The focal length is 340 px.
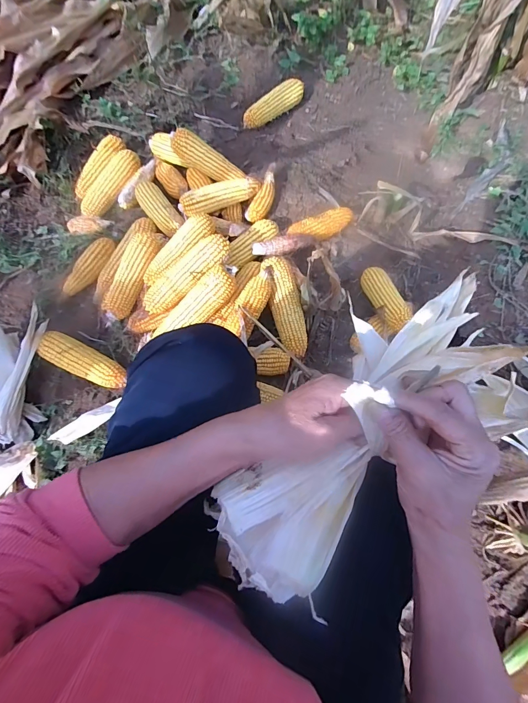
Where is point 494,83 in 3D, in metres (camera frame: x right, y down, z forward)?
(0.711, -0.830, 1.065)

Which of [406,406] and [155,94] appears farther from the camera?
[155,94]

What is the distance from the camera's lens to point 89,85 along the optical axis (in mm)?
960

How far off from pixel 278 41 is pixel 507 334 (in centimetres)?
105.2

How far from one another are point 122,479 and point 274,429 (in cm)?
13.2

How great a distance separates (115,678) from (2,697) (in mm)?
50

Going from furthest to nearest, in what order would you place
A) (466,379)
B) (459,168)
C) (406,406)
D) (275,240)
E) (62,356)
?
(459,168)
(275,240)
(62,356)
(466,379)
(406,406)

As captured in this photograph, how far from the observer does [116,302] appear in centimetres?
69.5

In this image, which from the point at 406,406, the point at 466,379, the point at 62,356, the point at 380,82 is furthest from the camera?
the point at 380,82

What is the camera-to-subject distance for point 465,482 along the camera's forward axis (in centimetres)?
24.4

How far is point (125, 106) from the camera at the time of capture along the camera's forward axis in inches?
37.29

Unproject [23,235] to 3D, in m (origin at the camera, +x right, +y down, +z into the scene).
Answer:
(-0.620, -0.300, 0.888)

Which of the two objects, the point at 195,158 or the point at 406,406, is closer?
the point at 406,406

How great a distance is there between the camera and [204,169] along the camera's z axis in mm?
835

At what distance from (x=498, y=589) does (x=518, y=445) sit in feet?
0.889

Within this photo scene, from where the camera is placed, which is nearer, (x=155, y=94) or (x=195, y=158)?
(x=195, y=158)

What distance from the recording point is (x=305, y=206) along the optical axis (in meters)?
0.858

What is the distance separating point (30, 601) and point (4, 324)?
2.598 feet

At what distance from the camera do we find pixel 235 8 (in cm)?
97.3

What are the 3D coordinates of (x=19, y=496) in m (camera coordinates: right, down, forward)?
(-0.193, 0.115, 0.272)

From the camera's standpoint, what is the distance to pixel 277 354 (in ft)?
2.279

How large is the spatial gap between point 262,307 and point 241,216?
29.5cm

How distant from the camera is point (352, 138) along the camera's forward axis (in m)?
0.998
